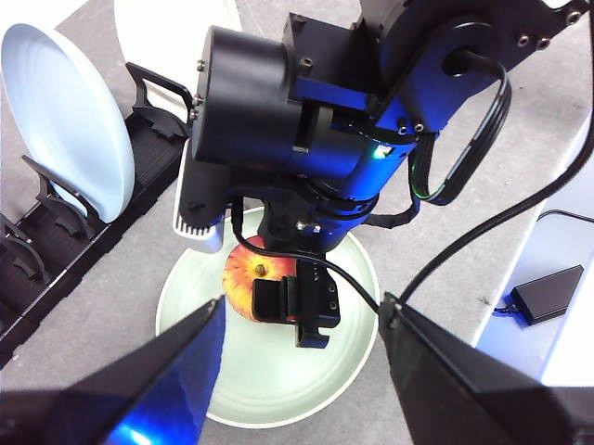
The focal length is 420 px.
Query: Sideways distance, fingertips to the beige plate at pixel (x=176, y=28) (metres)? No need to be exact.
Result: 0.14 to the left
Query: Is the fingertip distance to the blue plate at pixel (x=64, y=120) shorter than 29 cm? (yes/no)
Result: No.
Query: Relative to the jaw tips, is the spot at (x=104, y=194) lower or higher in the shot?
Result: Higher.
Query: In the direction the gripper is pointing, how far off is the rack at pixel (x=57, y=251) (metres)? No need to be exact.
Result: 0.30
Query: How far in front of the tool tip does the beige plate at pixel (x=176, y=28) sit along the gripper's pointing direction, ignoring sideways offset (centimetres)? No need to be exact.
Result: 41
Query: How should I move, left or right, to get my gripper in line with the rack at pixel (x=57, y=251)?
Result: left
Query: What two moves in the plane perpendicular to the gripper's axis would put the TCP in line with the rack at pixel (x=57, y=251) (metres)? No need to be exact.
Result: 0.26 to the left, 0.11 down
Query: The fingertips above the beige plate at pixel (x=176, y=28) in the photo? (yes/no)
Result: No.
